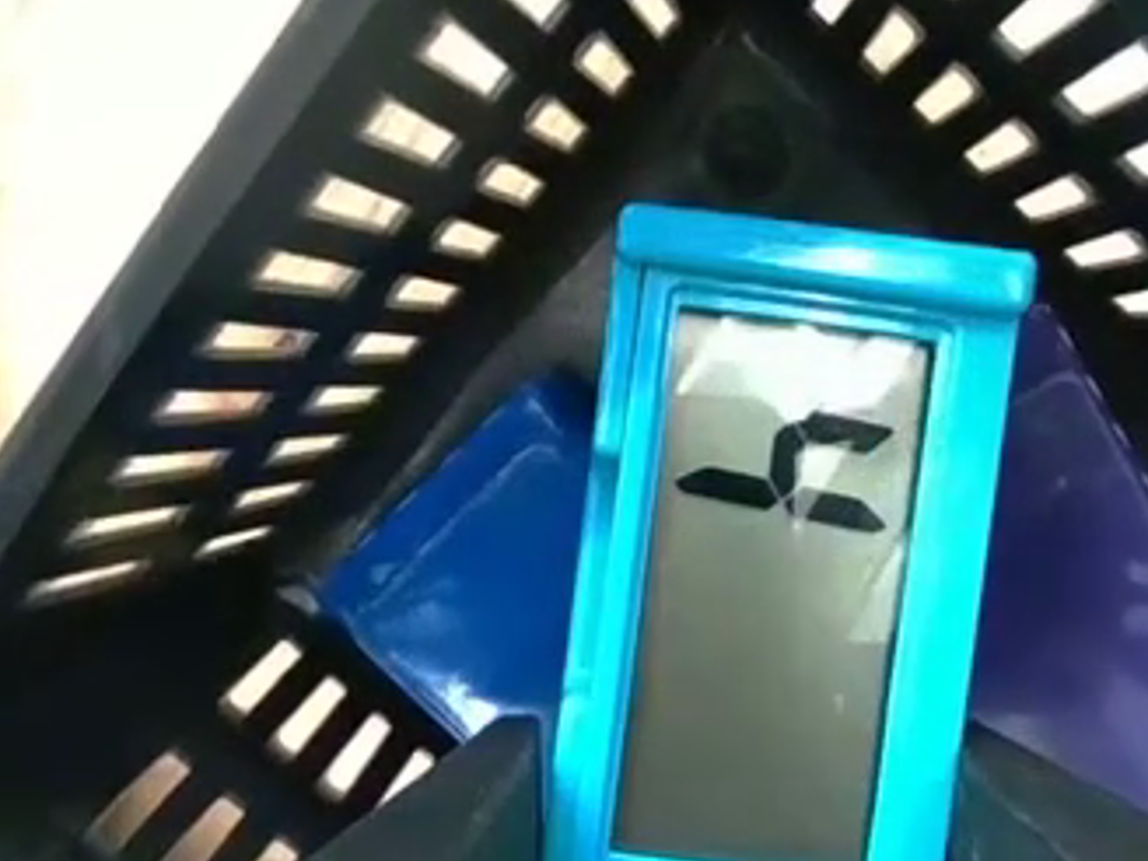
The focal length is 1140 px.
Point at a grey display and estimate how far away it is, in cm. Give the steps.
Position in the image: (792, 425)
Edges: (650, 581), (897, 611)
Size in the image = √((897 - 650)² + (611 - 581)²) = 249 px
Real size ≈ 2.1 cm
Distance from the camera = focal length · real size / size in the image = 1140 · 2.1 / 249 = 9.6 cm
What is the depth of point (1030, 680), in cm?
11.3
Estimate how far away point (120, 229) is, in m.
0.132
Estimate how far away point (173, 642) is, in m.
0.119
